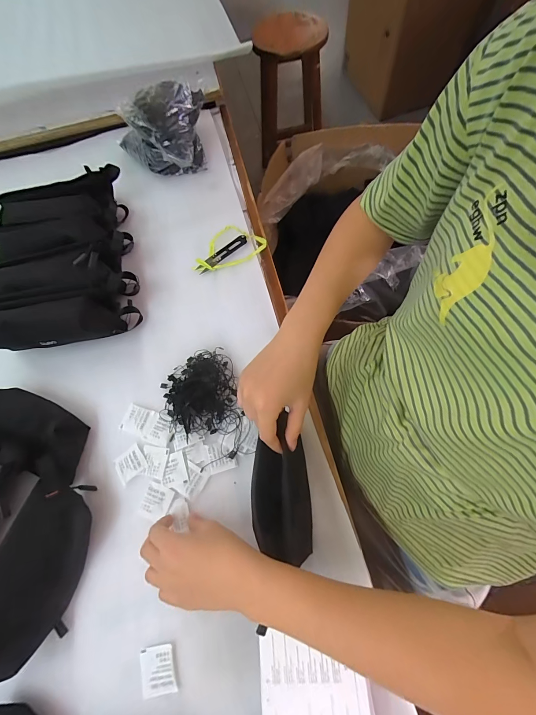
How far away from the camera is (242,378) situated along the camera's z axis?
326mm

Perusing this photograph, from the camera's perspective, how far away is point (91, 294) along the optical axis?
1.464ft

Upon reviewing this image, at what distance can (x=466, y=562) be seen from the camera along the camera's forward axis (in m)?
0.369

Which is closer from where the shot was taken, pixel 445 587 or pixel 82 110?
pixel 445 587

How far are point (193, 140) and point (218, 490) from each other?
63.2cm

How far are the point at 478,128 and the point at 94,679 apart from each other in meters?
0.622

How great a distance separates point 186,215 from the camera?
0.586 metres

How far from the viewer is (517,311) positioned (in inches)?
8.40

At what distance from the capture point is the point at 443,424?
0.276 metres

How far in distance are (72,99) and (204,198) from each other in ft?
1.426

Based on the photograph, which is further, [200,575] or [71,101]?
[71,101]

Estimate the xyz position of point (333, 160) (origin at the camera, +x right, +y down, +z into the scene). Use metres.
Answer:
(0.207, -0.623, 0.969)

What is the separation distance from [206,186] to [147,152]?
11.7 cm

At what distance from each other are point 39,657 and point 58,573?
9.0 cm

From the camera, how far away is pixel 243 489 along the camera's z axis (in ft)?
1.304

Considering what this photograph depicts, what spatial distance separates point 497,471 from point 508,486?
13mm

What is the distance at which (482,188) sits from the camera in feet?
0.739

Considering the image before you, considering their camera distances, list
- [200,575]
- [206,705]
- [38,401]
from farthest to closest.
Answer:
[38,401], [206,705], [200,575]

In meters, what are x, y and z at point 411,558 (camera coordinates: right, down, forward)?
(0.185, 0.259, 0.402)

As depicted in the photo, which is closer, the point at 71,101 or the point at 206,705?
the point at 206,705

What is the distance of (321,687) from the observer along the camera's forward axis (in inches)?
11.72

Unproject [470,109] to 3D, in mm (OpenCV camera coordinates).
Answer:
(143, -175, 217)

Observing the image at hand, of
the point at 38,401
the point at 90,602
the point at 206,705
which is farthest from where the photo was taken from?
the point at 38,401
